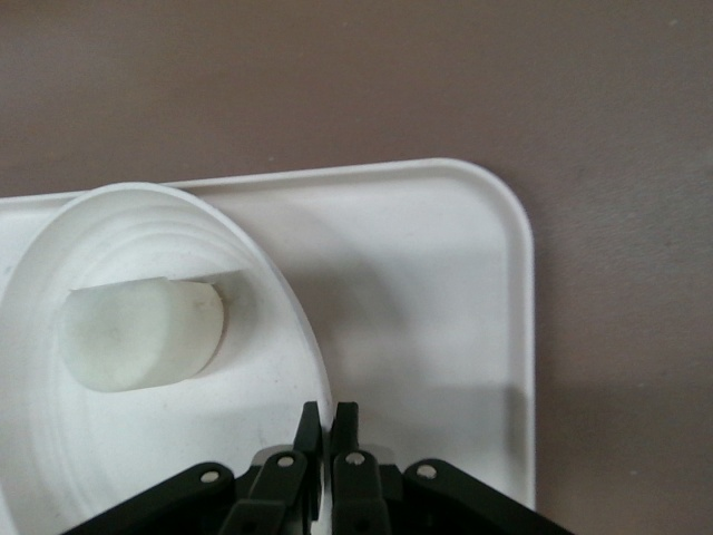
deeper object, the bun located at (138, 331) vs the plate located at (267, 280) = plate
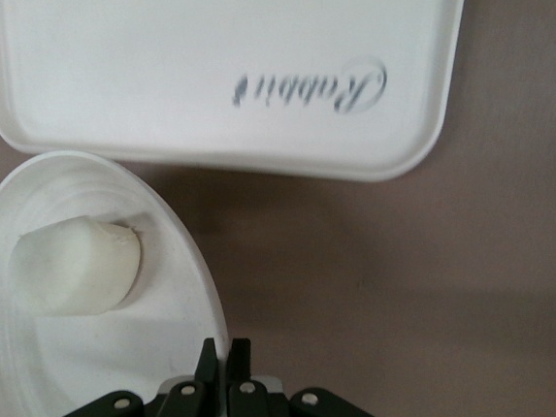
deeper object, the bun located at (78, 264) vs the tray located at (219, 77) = tray
